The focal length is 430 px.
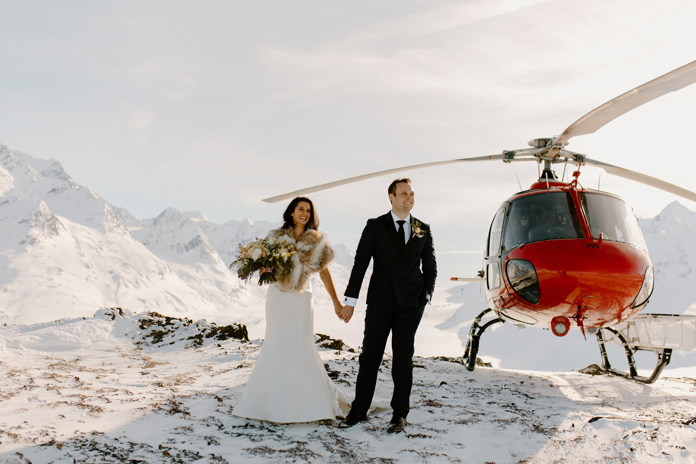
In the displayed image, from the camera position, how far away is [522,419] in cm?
477

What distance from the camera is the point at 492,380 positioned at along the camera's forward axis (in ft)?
24.1

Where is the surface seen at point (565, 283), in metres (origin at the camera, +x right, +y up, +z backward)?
(2.62, -0.62, -5.23)

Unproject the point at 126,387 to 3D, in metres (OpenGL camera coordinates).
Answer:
(-3.02, -2.11, -5.96)

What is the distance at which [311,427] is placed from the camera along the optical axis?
426 cm

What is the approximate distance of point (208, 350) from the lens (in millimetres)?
9508

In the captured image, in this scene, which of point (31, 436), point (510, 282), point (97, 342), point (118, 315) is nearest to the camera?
point (31, 436)

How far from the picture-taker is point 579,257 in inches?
206

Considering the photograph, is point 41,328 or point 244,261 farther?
point 41,328

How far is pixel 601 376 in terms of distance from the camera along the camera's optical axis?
322 inches

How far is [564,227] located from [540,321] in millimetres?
1376

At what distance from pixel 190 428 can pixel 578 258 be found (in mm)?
4655

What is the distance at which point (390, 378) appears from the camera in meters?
6.80

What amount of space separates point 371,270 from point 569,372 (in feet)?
21.0

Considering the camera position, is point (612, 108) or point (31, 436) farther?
point (612, 108)

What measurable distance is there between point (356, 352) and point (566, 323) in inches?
235

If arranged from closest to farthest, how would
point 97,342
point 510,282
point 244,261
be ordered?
point 244,261
point 510,282
point 97,342

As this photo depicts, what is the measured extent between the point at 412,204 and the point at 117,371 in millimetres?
5875

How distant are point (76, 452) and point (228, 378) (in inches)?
131

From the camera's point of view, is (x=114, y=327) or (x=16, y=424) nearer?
(x=16, y=424)

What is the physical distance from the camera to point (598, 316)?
5503 mm

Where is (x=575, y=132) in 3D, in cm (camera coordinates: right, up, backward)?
(313, 137, -595)

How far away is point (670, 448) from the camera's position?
367cm
